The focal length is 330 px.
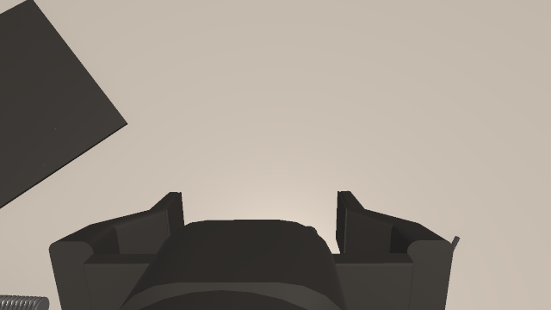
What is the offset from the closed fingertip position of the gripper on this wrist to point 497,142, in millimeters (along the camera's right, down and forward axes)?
(154, -35, 73)

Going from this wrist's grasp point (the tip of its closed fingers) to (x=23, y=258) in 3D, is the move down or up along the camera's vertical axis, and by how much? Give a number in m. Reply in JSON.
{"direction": "down", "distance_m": 0.028}

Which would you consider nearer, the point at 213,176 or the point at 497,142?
the point at 213,176

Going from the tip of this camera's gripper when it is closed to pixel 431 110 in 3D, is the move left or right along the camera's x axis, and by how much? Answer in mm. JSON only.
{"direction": "right", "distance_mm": 111}

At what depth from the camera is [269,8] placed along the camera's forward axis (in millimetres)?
223

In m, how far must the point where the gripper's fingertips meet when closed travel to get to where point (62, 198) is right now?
0.117

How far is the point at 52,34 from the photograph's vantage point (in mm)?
200

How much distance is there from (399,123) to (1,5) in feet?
0.855

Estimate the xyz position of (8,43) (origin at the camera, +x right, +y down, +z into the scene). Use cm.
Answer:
(-16.0, -6.7, 19.6)

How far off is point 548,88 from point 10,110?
1.141ft

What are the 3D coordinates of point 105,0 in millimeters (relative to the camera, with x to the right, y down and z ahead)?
(-110, -100, 211)

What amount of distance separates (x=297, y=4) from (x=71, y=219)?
0.635 feet

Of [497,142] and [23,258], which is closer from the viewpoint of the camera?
[23,258]

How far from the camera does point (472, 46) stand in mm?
233

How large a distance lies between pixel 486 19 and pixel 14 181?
324mm

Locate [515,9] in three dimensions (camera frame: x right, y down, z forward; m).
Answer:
(0.179, -0.108, 0.245)

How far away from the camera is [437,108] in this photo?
0.219 metres

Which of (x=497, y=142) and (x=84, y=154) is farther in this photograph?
(x=497, y=142)

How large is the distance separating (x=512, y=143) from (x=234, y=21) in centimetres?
20.2

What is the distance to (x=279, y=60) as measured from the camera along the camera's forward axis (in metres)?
0.215

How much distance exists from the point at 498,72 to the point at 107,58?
26.2 cm

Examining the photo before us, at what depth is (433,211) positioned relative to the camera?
202 millimetres

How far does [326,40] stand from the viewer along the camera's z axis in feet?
0.728

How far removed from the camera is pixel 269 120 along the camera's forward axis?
205 millimetres

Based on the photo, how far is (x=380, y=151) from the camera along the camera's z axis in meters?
0.207
